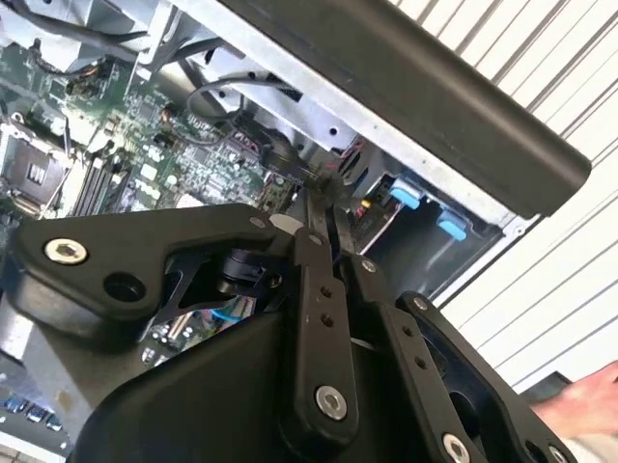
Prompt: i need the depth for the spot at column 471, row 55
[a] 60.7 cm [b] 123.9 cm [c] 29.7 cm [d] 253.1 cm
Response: c

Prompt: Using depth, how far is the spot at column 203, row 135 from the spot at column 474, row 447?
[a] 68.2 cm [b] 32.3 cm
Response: b

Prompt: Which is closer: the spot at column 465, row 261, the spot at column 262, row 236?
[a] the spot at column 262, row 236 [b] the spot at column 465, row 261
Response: a

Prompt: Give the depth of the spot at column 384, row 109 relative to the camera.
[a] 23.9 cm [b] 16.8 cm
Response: b

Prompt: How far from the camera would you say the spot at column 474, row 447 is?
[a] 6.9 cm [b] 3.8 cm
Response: a

